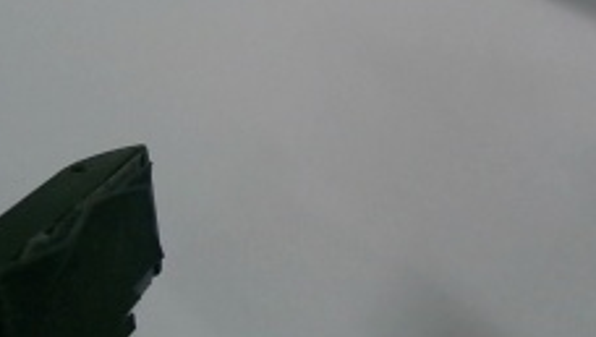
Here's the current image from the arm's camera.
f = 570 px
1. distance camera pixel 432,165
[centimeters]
17.3 cm
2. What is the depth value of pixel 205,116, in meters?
0.197 m
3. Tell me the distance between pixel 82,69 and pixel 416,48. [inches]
4.8 in
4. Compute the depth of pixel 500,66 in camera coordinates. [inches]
7.5 in
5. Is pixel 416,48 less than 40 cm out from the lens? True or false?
true
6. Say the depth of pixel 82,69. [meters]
0.218 m
